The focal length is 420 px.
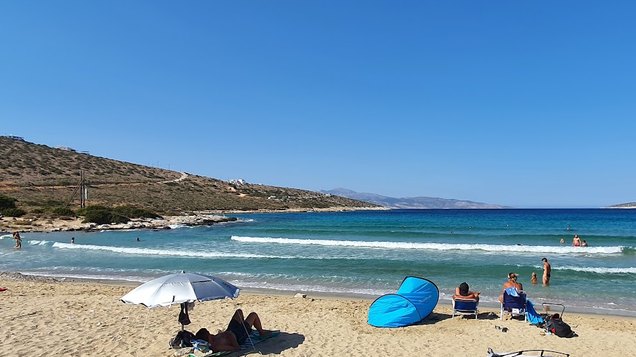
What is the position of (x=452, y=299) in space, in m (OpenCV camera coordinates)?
(4.48, 4.03, 12.98)

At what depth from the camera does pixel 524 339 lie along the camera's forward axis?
9200 mm

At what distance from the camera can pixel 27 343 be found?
9736 millimetres

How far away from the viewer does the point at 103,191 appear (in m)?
76.2

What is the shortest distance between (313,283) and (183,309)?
361 inches

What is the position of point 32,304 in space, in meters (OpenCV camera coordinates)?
(-8.41, 3.94, 13.77)

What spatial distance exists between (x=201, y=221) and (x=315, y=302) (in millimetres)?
44062

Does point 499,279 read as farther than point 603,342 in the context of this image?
Yes

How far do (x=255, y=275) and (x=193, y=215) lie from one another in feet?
153

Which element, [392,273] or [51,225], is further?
[51,225]

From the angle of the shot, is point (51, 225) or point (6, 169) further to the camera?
point (6, 169)

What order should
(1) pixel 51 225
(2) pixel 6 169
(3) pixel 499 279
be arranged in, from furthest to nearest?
(2) pixel 6 169, (1) pixel 51 225, (3) pixel 499 279

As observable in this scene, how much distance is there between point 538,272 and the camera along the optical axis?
18.0m

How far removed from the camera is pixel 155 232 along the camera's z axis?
46456mm

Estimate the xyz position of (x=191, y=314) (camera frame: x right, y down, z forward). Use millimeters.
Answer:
(-3520, 4012, 12442)

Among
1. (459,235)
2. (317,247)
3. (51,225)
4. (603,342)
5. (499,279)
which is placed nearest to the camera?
(603,342)

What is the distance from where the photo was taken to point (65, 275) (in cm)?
2128

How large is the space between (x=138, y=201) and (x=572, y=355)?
238 ft

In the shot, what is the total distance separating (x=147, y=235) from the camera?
1700 inches

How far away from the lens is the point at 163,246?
33.7 m

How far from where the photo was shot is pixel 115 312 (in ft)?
41.3

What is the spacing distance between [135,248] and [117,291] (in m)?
16.5

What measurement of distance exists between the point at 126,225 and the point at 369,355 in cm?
4746
